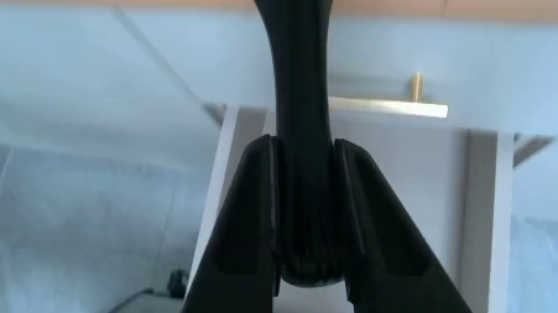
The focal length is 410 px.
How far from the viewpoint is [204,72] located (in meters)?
0.363

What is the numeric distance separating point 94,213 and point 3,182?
304mm

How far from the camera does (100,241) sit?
1.031 m

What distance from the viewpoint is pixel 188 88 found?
1.339ft

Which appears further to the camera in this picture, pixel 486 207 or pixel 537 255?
pixel 537 255

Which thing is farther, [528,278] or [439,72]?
[528,278]

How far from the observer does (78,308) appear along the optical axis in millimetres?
1023

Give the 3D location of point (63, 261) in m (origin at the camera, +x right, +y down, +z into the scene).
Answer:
(-0.563, 0.275, 1.047)

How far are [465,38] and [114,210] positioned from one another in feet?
3.193

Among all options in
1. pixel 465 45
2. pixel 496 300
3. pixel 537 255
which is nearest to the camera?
pixel 465 45

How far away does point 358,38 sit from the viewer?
26.6cm

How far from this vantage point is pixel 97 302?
101.5cm

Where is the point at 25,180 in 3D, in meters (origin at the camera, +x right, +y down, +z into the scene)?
(-0.694, 0.064, 1.098)

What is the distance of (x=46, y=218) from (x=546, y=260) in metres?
1.189

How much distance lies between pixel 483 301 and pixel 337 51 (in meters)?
0.302

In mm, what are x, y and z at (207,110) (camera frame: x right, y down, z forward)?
(-84, -54, 477)

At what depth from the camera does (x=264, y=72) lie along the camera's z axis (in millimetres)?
348

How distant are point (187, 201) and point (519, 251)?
2.424ft

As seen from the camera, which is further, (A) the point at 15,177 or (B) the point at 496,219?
(A) the point at 15,177

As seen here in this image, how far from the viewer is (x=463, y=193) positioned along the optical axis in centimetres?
53.9

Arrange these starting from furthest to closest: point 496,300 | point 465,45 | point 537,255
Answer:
point 537,255, point 496,300, point 465,45

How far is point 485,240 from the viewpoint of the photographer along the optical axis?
0.426m

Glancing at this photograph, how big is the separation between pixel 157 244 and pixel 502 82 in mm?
882
